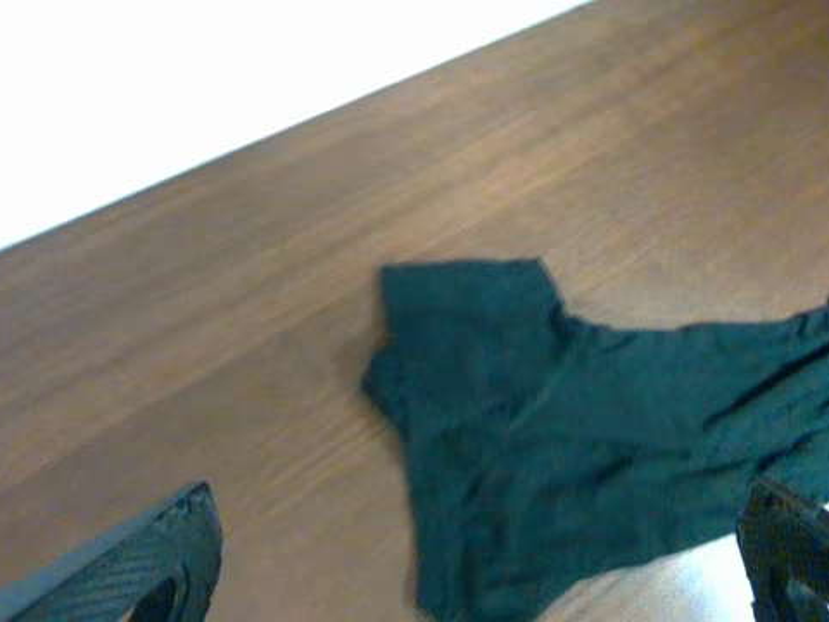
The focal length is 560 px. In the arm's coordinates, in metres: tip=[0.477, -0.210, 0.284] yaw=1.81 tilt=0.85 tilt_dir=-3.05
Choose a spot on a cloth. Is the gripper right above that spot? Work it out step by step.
Cloth: pixel (594, 432)
Where the gripper would land: (405, 527)
Gap right in the picture: about 0.132 m
Gap up in the picture: about 0.066 m
Picture right, in the arm's axes = (cos(yaw), sin(yaw)) = (cos(1.81), sin(1.81)) = (-0.237, 0.972)
Picture up, in the arm's axes = (-sin(yaw), cos(yaw)) = (-0.972, -0.237)
Move = gap right * picture right + gap up * picture up = 0.132 * (-0.237, 0.972) + 0.066 * (-0.972, -0.237) = (-0.095, 0.113) m
Goal = tip + move = (0.477, -0.210) + (-0.095, 0.113) = (0.382, -0.097) m
Distance to move = sqrt((-0.095)^2 + 0.113^2) = 0.148 m
Lined up (within 0.02 m)? 0.148 >= 0.02, so no
